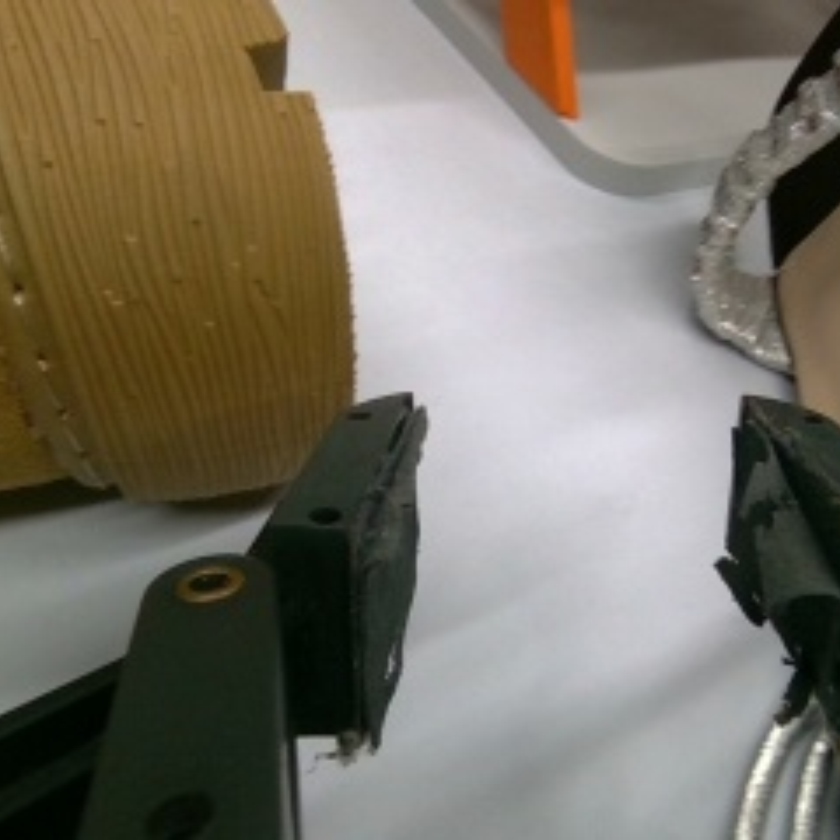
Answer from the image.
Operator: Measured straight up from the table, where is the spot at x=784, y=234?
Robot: 2.3cm
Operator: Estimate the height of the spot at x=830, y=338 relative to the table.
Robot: 2.0cm
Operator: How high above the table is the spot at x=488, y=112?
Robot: 0.0cm
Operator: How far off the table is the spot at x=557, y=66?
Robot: 2.5cm
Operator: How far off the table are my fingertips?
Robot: 5.1cm
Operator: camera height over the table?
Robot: 14.0cm
